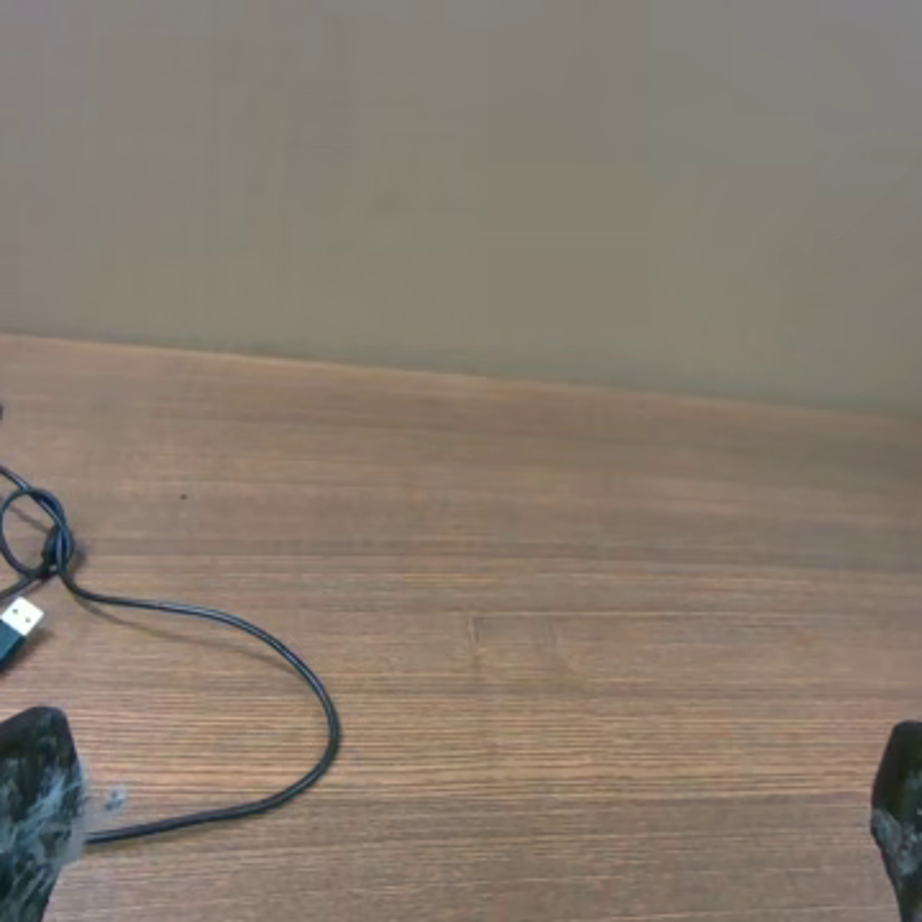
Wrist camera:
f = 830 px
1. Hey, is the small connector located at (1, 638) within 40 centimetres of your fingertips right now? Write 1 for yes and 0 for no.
1
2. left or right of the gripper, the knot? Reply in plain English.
My answer: left.
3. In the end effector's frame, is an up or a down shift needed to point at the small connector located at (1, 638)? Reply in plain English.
Shift down.
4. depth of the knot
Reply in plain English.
38.4 centimetres from the camera.
